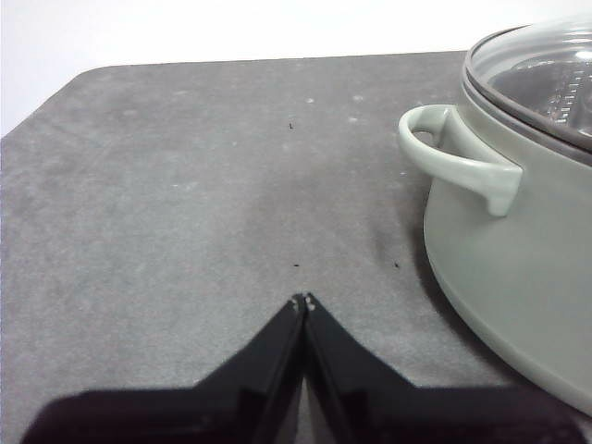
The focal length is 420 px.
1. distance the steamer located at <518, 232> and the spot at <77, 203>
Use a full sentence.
Going straight from the steamer located at <518, 232> to the spot at <77, 203> covers 14.4 inches.
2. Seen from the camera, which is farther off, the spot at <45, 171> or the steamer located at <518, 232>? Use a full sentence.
For the spot at <45, 171> versus the steamer located at <518, 232>, the deeper object is the spot at <45, 171>.
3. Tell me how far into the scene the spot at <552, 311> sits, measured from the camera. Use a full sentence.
The estimated depth of the spot at <552, 311> from the camera is 7.1 inches.
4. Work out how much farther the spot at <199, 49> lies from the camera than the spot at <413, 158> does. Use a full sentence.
Behind the spot at <413, 158>, at a greater camera distance, sits the spot at <199, 49>, by 21.7 inches.
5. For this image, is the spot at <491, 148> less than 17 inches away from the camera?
yep
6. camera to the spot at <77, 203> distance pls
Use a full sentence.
The range from the camera to the spot at <77, 203> is 15.4 inches.
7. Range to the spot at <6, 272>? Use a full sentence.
Looking through the camera, the spot at <6, 272> is about 12.4 inches away.
